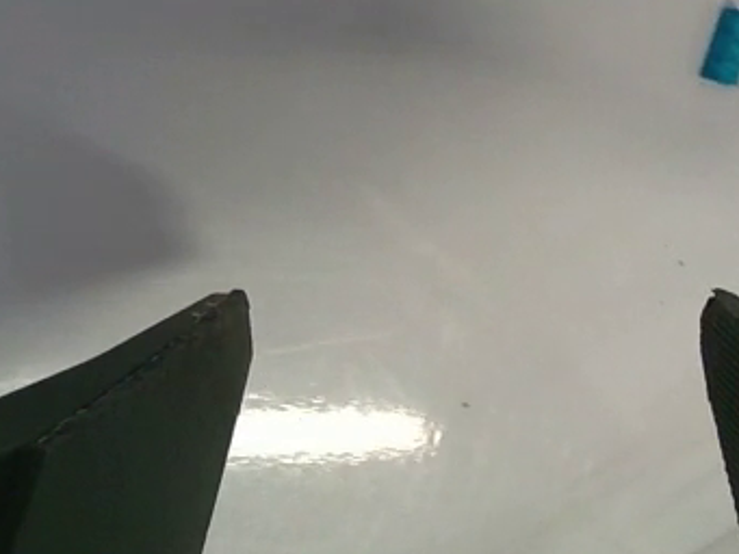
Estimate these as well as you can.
At what distance from the camera does the spot at (711, 163) appear, in inches?
8.7 in

At what distance from the camera does the spot at (42, 388) appear, in inches?
4.3 in

At what distance from the camera does the spot at (633, 407) appear, in inches?
9.4 in

At what distance from the camera does the spot at (516, 195) appear, in inches?
7.7 in

At what distance from the camera does the spot at (616, 269) appear, in inches?
8.6 in

At what distance from the camera does the spot at (185, 189) appear, in inches?
6.4 in

I need to know: is the spot at (131, 120) over 3.5 in from the camera? Return a boolean.
True

